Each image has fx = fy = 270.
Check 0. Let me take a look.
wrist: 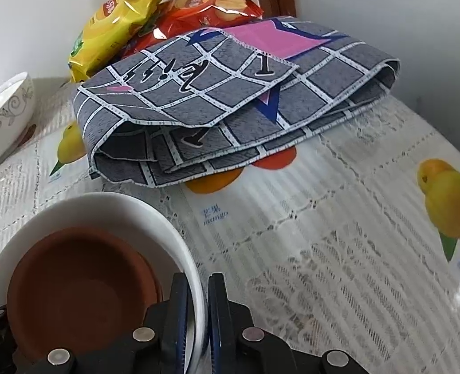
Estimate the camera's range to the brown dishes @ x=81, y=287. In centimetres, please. 11.1cm.
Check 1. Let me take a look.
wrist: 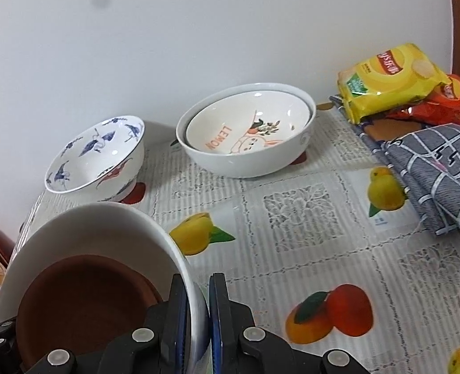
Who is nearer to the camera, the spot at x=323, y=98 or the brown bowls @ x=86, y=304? The brown bowls @ x=86, y=304.
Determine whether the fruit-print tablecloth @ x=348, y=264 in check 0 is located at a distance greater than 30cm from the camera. No.
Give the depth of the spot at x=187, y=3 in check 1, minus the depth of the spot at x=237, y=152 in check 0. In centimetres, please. 16.1cm.
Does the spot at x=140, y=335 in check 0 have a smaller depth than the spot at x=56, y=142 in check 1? Yes.
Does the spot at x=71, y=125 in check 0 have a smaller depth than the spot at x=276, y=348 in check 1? No.
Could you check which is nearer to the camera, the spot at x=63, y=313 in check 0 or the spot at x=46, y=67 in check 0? The spot at x=63, y=313 in check 0.
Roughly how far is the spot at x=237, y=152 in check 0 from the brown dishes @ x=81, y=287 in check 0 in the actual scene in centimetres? 12.9cm.
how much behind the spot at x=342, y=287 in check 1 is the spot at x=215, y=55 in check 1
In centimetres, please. 17.7cm.
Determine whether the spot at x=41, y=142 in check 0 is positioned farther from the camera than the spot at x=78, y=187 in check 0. Yes.
